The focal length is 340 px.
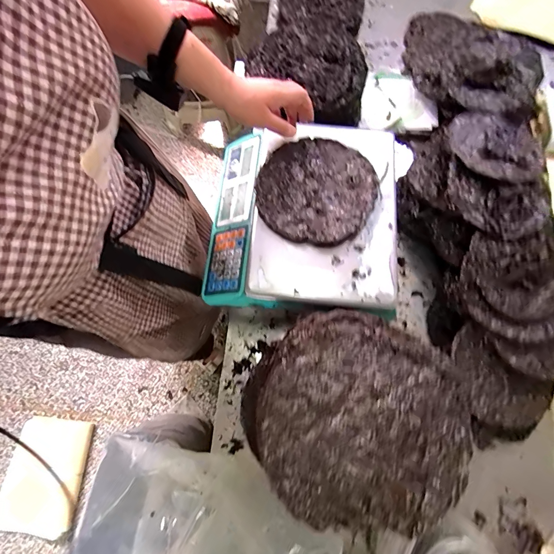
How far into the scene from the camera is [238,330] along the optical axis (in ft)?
2.228

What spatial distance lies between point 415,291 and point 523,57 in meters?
0.534

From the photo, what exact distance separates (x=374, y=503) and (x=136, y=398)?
3.724ft

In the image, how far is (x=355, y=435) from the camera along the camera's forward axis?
12.61 inches

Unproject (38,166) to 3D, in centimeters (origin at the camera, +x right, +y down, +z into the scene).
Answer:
(-15.6, -7.2, 22.1)

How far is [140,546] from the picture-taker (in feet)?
1.919

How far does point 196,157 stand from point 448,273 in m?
1.227

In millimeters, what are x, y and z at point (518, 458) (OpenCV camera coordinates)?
(438, 330, 613)

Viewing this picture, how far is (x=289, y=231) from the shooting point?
526 mm

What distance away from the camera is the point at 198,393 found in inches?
48.68

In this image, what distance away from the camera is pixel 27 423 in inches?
47.12

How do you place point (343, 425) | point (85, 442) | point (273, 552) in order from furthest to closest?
point (85, 442) > point (273, 552) > point (343, 425)

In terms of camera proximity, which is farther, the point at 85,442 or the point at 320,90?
the point at 85,442

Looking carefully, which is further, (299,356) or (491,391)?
(491,391)

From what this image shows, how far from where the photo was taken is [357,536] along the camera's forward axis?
578 millimetres

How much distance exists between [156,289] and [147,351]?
0.530 ft

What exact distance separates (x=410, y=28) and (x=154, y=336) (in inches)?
39.68

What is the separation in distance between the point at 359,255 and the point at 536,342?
364 mm

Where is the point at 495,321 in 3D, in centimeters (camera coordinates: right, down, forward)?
(39.1, 8.0, 60.4)

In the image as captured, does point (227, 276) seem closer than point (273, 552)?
No

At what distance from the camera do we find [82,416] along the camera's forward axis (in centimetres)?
121.2

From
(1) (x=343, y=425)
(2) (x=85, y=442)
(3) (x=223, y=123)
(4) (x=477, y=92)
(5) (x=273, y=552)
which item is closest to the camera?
(1) (x=343, y=425)

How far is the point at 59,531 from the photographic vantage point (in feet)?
3.613
